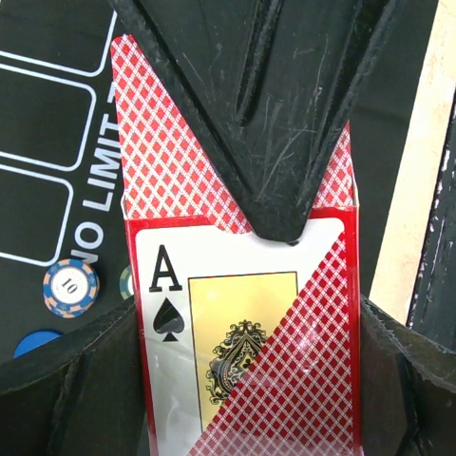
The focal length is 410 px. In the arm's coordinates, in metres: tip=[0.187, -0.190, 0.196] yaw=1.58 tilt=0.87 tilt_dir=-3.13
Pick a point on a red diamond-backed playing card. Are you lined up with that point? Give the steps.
Red diamond-backed playing card: at (249, 299)
Where the gripper would land if lowered straight down: (252, 298)
Offset right in the picture ≈ 0.000 m
Offset up in the picture ≈ 0.004 m
Picture right, in the arm's axes = (cos(yaw), sin(yaw)) = (cos(1.58), sin(1.58)) = (-0.009, 1.000)
Picture up, in the arm's axes = (-sin(yaw), cos(yaw)) = (-1.000, -0.009)
Move = offset right * picture right + offset up * picture up = 0.000 * (-0.009, 1.000) + 0.004 * (-1.000, -0.009) = (-0.004, 0.000) m
Goal = tip + move = (0.187, -0.190) + (-0.004, 0.000) = (0.183, -0.190) m
Length of the move = sqrt((-0.004)^2 + 0.000^2) = 0.004 m
Lined up (within 0.02 m)? 0.004 < 0.02, so yes
